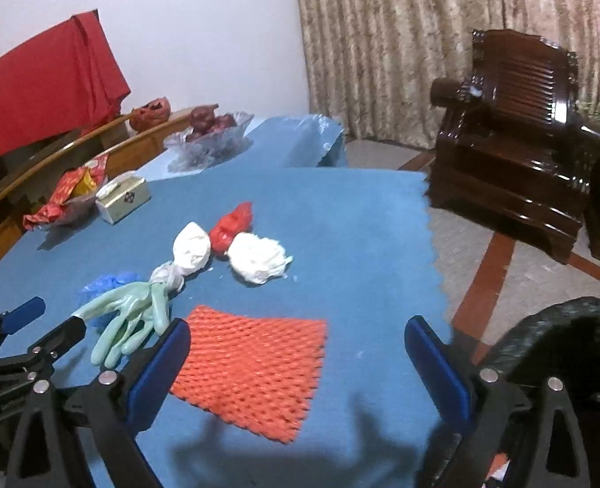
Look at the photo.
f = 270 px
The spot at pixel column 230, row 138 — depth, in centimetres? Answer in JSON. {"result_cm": 64.2}
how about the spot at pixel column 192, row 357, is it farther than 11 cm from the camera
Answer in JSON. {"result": true}
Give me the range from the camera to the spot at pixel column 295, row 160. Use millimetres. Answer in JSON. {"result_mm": 672}
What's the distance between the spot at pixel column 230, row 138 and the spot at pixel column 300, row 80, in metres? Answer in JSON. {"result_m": 2.032}
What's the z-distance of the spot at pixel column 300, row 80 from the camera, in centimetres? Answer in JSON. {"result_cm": 222.4}
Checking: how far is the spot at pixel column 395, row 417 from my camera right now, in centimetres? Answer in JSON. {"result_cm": 16.3}
